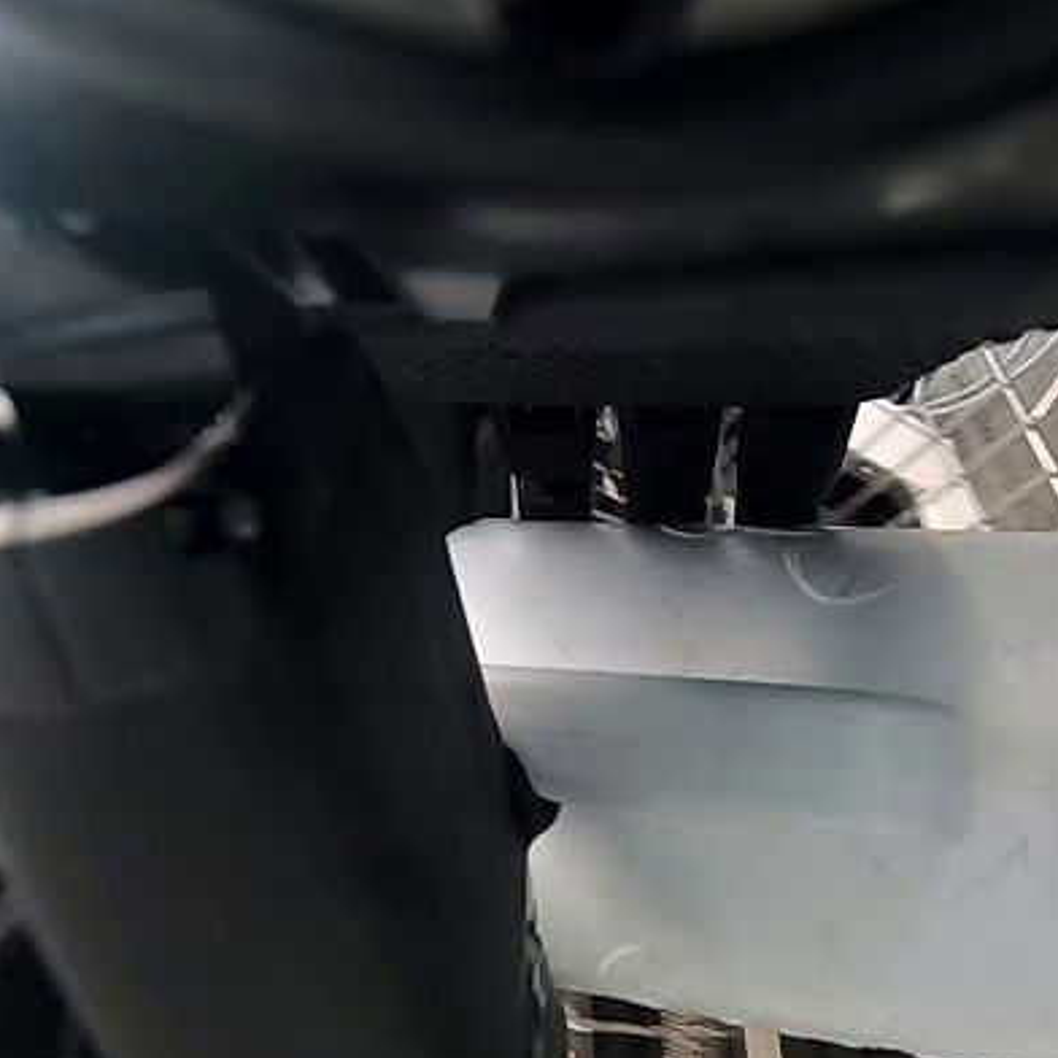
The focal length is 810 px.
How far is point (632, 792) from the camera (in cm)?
9.3
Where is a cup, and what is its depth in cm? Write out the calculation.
Location: (894, 794)
Opposite edges: (875, 1044), (886, 532)
Span in the image = sqrt((886 - 875)^2 + (1044 - 532)^2) = 512 px
Actual span ≈ 6.5 cm
Distance from the camera = focal length * actual span / span in the image = 810 * 6.5 / 512 = 10.3 cm
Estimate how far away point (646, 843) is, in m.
0.094
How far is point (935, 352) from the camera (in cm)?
6.5
